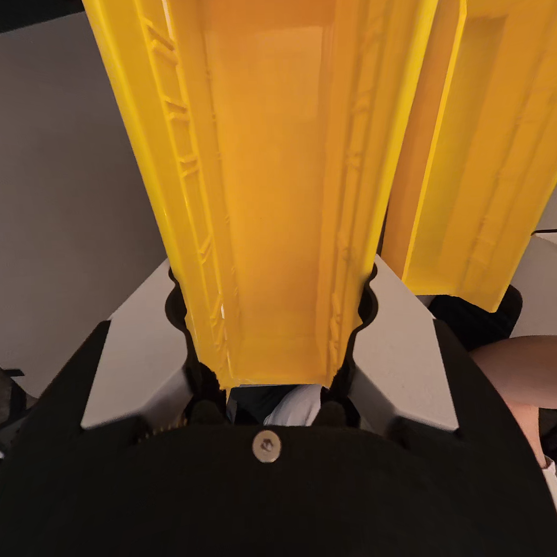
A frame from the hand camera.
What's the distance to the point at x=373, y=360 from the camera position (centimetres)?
7.3
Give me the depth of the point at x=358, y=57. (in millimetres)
114
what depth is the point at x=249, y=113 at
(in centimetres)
16.6
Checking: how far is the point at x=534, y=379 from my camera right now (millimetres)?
309
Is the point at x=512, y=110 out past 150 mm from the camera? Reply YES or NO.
YES
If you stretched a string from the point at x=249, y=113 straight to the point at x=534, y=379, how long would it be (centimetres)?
42.9
